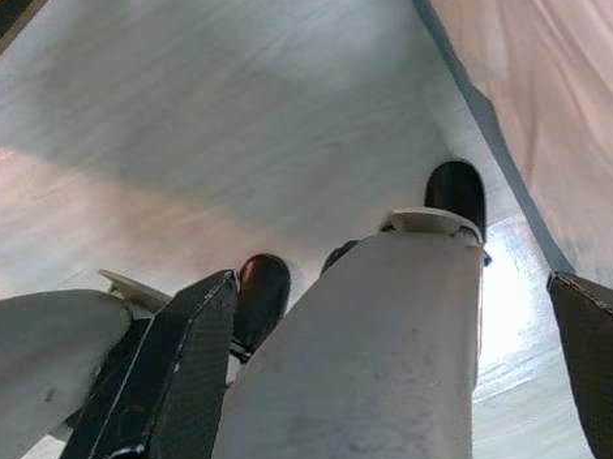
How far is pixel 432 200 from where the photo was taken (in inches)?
22.75

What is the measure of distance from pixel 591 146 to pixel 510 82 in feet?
0.30

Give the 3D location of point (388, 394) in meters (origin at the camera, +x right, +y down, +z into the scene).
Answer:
(0.021, 0.041, 0.133)

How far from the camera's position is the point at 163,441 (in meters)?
0.07

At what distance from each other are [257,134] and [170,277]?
21.1 cm

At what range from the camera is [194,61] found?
2.174 feet

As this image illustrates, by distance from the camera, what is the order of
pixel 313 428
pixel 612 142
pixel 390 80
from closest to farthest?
pixel 313 428, pixel 612 142, pixel 390 80

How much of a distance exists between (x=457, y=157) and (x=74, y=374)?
44.1 cm

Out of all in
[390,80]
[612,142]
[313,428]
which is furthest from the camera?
[390,80]

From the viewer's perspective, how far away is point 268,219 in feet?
2.13

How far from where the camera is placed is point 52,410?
0.30 m

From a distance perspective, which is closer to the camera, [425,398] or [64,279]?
[425,398]

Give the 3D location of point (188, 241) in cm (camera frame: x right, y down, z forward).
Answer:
(-14.6, 1.5, 67.6)

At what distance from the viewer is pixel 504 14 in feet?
0.96

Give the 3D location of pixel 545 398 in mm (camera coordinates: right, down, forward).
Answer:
(277, 196, 597)

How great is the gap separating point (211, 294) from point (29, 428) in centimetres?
23.8

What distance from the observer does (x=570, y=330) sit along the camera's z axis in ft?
0.33

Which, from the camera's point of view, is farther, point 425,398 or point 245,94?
point 245,94

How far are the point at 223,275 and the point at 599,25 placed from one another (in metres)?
0.19

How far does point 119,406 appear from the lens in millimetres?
75

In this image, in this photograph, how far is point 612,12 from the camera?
0.20m

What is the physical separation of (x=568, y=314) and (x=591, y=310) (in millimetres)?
10

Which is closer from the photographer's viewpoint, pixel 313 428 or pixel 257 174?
pixel 313 428
